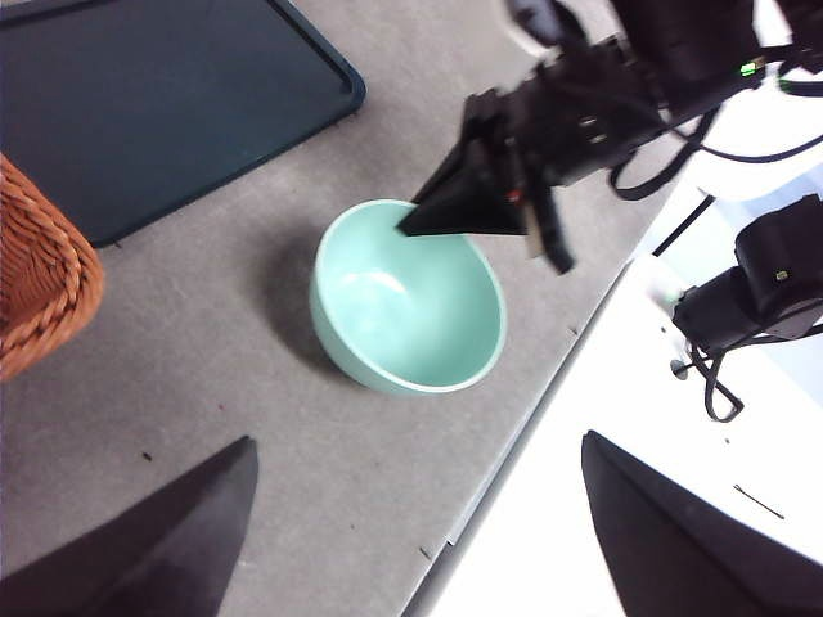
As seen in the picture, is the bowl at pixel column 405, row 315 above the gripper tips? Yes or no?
Yes.
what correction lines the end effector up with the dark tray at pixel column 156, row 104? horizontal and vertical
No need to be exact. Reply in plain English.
Move 7 inches left and 2 inches up to align with the dark tray at pixel column 156, row 104.
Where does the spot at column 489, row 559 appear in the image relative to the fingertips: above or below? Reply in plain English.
The spot at column 489, row 559 appears below the fingertips in the image.
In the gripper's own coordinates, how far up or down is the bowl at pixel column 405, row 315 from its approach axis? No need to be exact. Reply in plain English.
The gripper's vertical error to the bowl at pixel column 405, row 315, expressed in its own frame, is 3 inches down.
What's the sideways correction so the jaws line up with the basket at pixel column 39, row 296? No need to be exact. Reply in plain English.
Approximately 7 inches left.
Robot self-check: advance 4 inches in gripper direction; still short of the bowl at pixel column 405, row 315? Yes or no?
Yes
